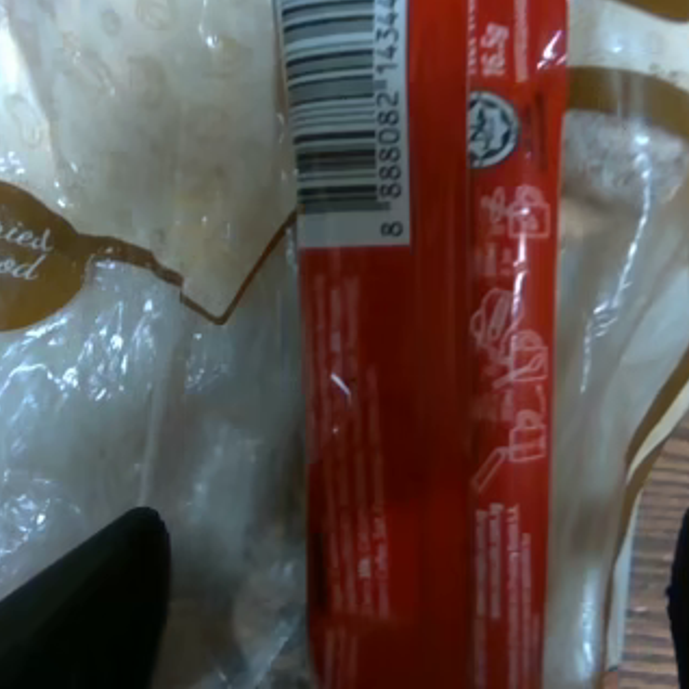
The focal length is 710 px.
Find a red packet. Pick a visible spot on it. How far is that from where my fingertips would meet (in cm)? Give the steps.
Where the fingertips would meet: pixel (405, 550), depth ≈ 9.5 cm
Red packet: pixel (425, 354), depth ≈ 7.7 cm
Ahead = object depth − fingertip depth = 7.7 − 9.5 = -1.8 cm
Right of the fingertips ≈ 0.2 cm
Down from the fingertips ≈ -2.8 cm
Distance = √(ahead² + right² + down²) = √((-1.8)² + 0.2² + (-2.8)²) = 3.3 cm
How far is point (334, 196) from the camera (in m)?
0.08
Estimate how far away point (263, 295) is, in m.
0.11
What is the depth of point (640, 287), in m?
0.10
